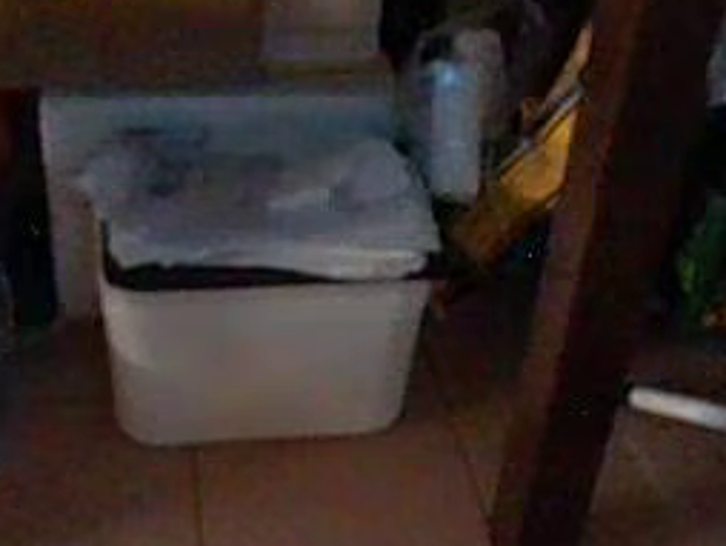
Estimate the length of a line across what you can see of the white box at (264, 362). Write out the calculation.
Actual size: about 29.0 cm
Edges: (111, 359), (411, 365)
Apparent size = sqrt((411 - 111)^2 + (365 - 359)^2) = 300 px
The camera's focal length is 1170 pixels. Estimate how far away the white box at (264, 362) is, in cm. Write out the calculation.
Depth = focal length * actual size / apparent size = 1170 * 29.0 / 300 = 113.1 cm
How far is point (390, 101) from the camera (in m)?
1.208
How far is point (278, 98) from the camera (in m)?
1.187
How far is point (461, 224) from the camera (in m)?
1.238
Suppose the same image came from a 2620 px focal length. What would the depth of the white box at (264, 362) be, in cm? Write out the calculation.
Depth = focal length * actual size / apparent size = 2620 * 29.0 / 300 = 253.3 cm
